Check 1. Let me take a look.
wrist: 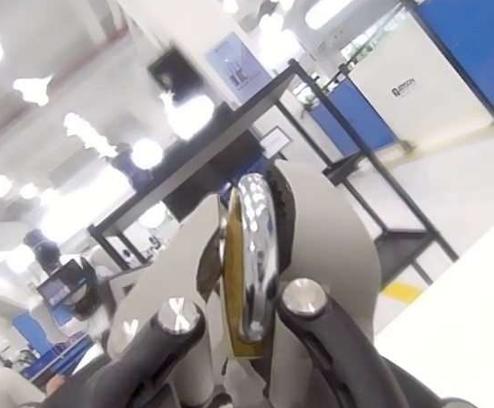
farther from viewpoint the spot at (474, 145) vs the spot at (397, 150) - the spot at (397, 150)
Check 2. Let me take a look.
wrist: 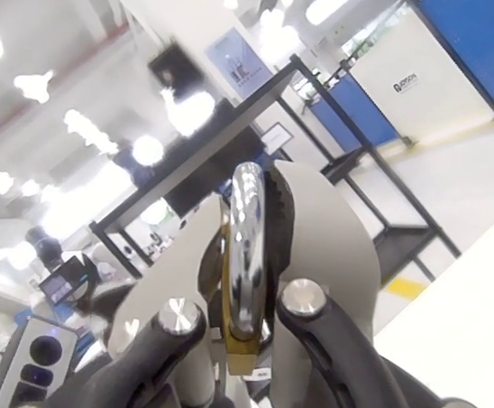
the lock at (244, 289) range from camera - 0.10 m
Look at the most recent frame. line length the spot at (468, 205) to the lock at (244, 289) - 2.67 m
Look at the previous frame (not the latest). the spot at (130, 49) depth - 5.29 m
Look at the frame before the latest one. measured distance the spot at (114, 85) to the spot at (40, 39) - 1.19 m
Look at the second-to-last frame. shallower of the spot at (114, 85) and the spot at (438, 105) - the spot at (438, 105)
